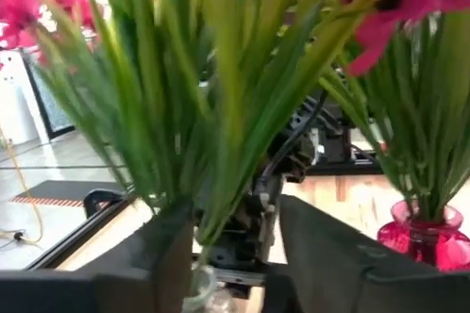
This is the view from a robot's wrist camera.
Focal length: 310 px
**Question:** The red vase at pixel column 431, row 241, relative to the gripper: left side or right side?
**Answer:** It's right for the red vase at pixel column 431, row 241.

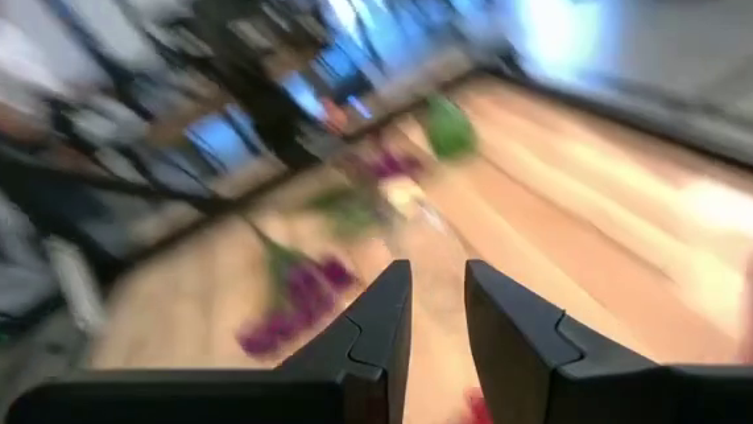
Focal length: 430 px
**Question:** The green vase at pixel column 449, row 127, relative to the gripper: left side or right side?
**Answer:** It's right for the green vase at pixel column 449, row 127.

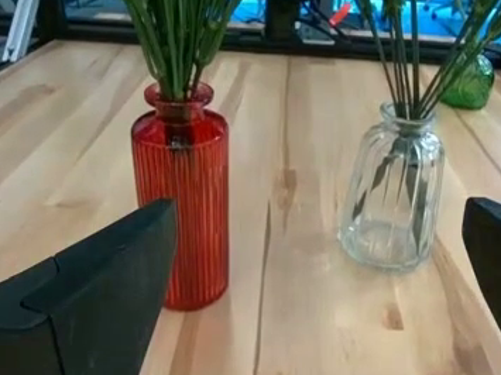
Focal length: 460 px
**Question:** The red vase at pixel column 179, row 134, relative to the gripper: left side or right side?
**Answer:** It's left for the red vase at pixel column 179, row 134.

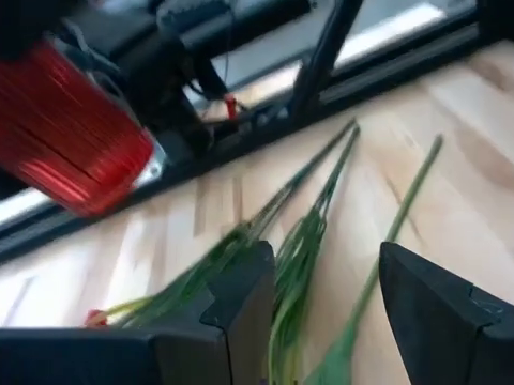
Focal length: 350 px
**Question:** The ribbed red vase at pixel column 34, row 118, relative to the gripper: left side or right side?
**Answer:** It's left for the ribbed red vase at pixel column 34, row 118.

